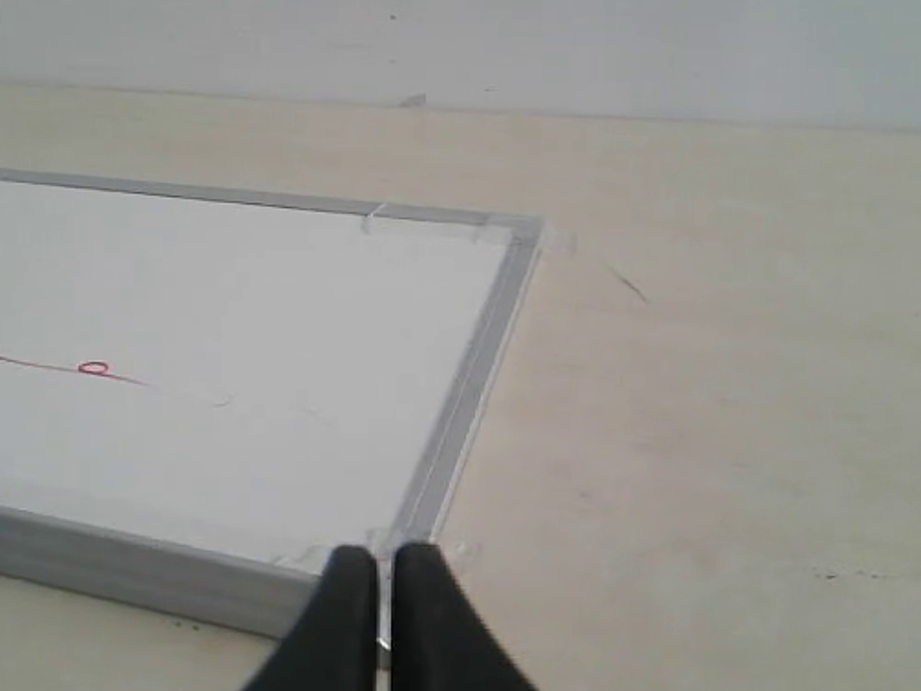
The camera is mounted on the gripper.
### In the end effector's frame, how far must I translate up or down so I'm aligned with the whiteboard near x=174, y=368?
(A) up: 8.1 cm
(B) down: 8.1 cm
B

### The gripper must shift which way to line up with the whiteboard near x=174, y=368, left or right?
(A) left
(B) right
A

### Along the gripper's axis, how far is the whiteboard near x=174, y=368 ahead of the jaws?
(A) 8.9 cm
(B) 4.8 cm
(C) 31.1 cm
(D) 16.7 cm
C

